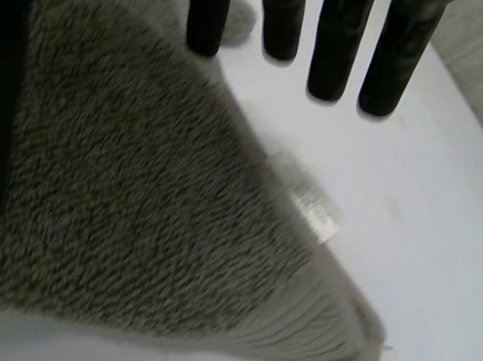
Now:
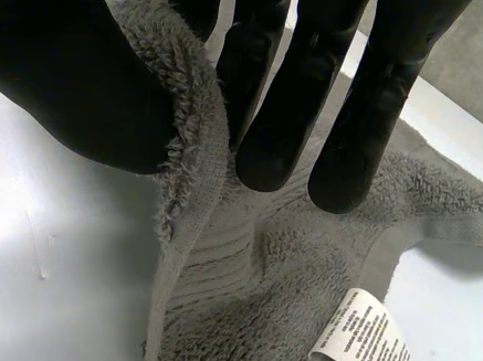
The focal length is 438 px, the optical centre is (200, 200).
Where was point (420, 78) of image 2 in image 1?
[453, 84]
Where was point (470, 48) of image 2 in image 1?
out of view
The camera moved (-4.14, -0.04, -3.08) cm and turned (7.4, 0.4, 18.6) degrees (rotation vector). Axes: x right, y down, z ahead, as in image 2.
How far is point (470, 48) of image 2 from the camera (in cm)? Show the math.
Same point in image 1: out of view, so can't triangulate
Estimated depth ≈ 56.8 cm
